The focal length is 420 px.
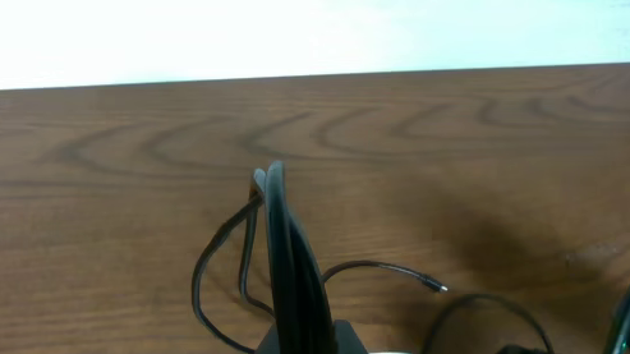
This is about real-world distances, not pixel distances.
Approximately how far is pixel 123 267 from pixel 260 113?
0.24 meters

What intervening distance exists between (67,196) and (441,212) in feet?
1.36

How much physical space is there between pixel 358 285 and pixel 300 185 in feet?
0.43

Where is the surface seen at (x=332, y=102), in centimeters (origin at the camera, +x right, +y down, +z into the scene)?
(2.4, -9.8, 55.6)

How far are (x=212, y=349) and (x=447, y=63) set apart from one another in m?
0.50

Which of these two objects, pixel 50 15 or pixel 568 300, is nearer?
pixel 50 15

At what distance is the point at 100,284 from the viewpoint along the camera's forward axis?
1.278 feet

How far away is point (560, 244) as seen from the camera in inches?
19.41

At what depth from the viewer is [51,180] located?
0.44m

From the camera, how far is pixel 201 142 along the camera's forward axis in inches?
19.37

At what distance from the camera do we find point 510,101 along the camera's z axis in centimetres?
61.2

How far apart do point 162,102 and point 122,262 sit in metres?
0.21

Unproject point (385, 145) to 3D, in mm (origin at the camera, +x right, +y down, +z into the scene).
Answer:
(89, -40, 532)

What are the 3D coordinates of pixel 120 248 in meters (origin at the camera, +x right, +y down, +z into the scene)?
(-0.195, 0.072, 0.411)

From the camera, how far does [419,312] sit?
1.388 ft

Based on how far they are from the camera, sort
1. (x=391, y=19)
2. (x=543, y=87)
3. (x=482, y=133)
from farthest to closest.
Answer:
1. (x=543, y=87)
2. (x=482, y=133)
3. (x=391, y=19)

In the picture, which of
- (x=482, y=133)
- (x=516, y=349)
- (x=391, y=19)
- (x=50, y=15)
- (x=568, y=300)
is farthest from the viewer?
(x=482, y=133)

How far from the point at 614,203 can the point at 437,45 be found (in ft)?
1.03

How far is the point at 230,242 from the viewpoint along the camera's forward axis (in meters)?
0.43

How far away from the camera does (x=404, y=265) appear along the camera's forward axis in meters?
0.45

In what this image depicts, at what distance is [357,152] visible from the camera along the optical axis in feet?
1.70

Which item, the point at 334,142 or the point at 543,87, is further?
the point at 543,87
